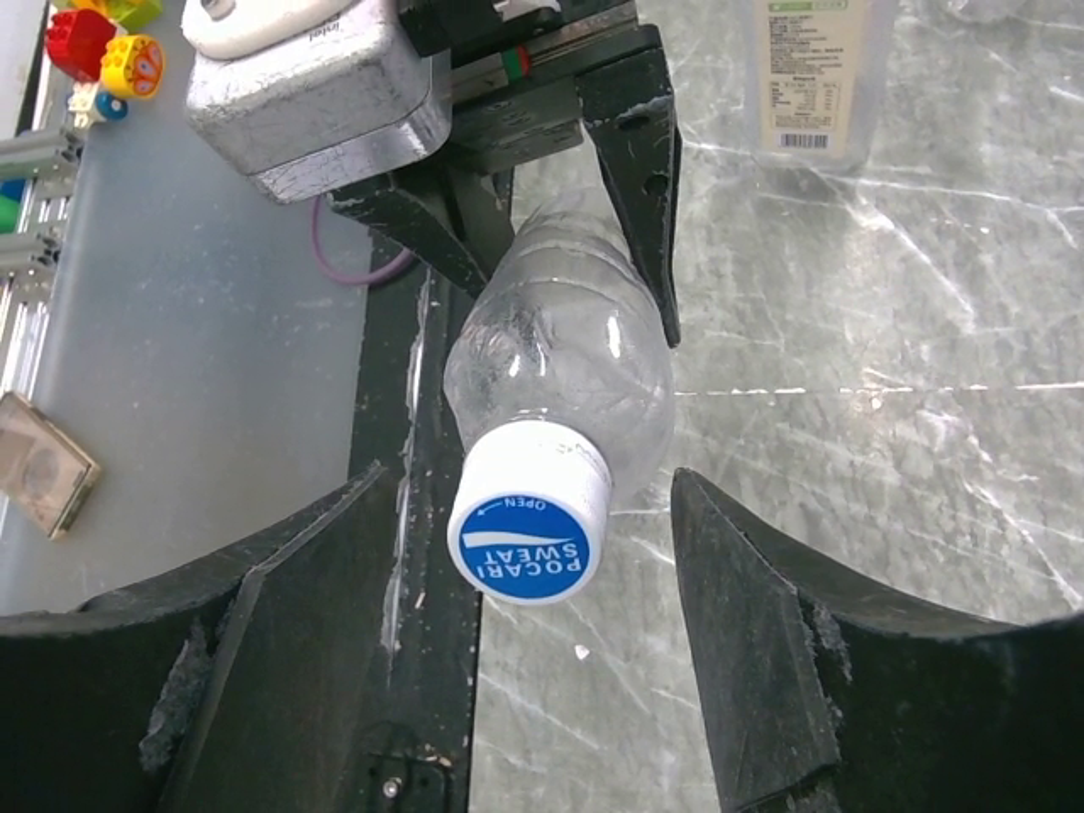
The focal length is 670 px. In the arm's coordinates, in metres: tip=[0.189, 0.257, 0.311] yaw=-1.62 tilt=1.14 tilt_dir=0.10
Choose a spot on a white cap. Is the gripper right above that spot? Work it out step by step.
White cap: at (532, 500)
Going straight down, the gripper lands at: (530, 485)
Gap right in the picture ≈ 0.009 m
Gap up in the picture ≈ -0.007 m
Picture right, in the arm's axes = (cos(yaw), sin(yaw)) = (cos(-1.62), sin(-1.62)) = (-0.049, -0.999)
Picture up, in the arm's axes = (-sin(yaw), cos(yaw)) = (0.999, -0.049)
Move = gap right × picture right + gap up × picture up = 0.009 × (-0.049, -0.999) + (-0.007) × (0.999, -0.049) = (-0.007, -0.009) m
Goal = tip + move = (0.189, 0.257) + (-0.007, -0.009) = (0.182, 0.248) m
Distance to move = √((-0.007)² + (-0.009)²) = 0.011 m
Lined up (within 0.02 m)? 0.011 < 0.02, so yes
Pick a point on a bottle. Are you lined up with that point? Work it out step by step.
Bottle: at (818, 51)
Going straight down, the gripper lands at: (530, 485)
Gap right in the picture ≈ 0.091 m
Gap up in the picture ≈ 0.241 m
Picture right, in the arm's axes = (cos(yaw), sin(yaw)) = (cos(-1.62), sin(-1.62)) = (-0.049, -0.999)
Picture up, in the arm's axes = (-sin(yaw), cos(yaw)) = (0.999, -0.049)
Move = gap right × picture right + gap up × picture up = 0.091 × (-0.049, -0.999) + 0.241 × (0.999, -0.049) = (0.236, -0.103) m
Goal = tip + move = (0.189, 0.257) + (0.236, -0.103) = (0.425, 0.154) m
Distance to move = √(0.236² + (-0.103)²) = 0.257 m
Lined up (within 0.02 m)? 0.257 ≥ 0.02, so no
